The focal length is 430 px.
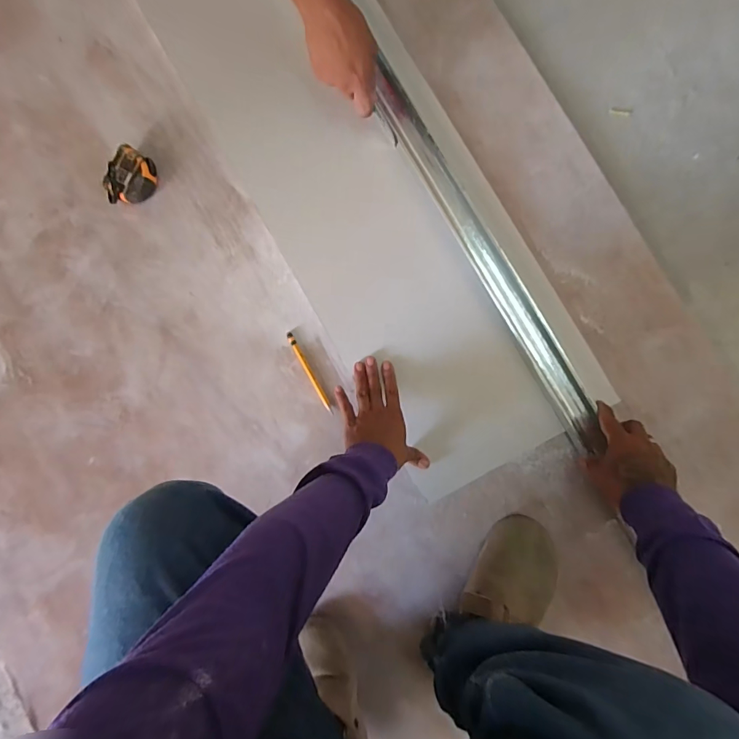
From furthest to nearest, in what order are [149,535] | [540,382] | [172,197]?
[172,197] > [540,382] > [149,535]

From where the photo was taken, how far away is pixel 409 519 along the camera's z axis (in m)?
0.644

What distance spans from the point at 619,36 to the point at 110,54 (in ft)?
2.640

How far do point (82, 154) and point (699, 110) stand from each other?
0.957 m

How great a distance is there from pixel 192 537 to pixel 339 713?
16.21 inches

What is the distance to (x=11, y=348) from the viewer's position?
2.313 ft

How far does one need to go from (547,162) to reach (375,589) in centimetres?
69.1

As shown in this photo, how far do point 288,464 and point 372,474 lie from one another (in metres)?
0.228

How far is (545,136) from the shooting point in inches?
24.81

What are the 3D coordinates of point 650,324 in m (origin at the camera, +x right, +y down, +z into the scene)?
(0.403, -0.065, 0.612)

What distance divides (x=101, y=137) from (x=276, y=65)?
313mm

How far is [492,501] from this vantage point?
25.00 inches

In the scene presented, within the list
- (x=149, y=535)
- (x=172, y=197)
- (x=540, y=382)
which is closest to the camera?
(x=149, y=535)

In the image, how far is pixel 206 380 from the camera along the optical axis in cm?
68.5

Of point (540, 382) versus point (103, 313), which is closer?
point (540, 382)

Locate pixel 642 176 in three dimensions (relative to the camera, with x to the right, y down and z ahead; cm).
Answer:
(40.5, -28.5, 63.1)

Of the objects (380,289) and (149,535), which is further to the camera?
(380,289)

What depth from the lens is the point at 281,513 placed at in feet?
1.254

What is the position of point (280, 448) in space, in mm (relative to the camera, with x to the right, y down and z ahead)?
(-141, 125, 674)

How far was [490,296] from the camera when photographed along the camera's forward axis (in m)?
0.617

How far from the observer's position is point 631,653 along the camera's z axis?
1.975ft

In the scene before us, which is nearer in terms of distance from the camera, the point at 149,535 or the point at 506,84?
the point at 149,535

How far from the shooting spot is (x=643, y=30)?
0.640 meters
